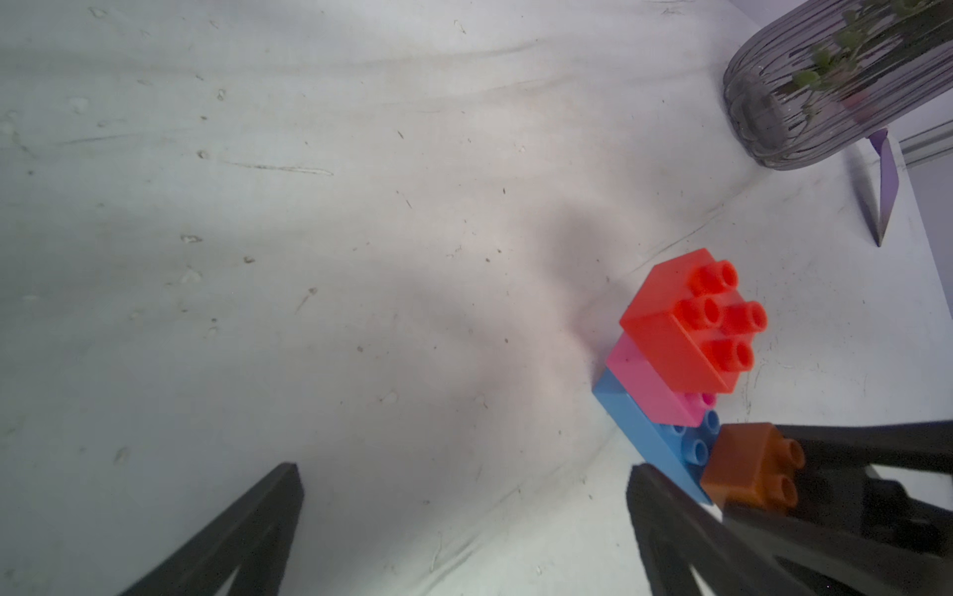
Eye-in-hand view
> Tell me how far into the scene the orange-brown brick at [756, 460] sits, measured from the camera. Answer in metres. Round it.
0.12 metres.
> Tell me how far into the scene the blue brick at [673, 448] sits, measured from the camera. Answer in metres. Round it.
0.14 metres.
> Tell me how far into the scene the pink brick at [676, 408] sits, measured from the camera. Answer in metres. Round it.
0.12 metres.
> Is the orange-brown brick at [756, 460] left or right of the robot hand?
Looks like right.
